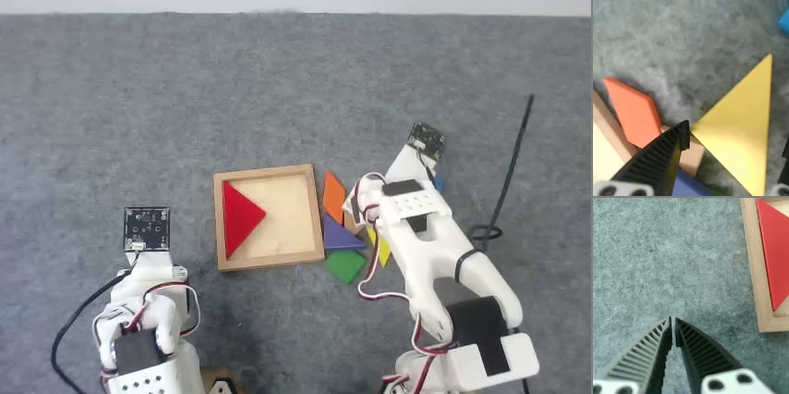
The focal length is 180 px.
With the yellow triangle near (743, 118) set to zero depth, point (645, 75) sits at 2.5 centimeters.
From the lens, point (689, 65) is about 12.3 centimeters away.
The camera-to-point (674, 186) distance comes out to 13.2 centimeters.
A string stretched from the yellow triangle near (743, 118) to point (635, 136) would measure 7.9 centimeters.
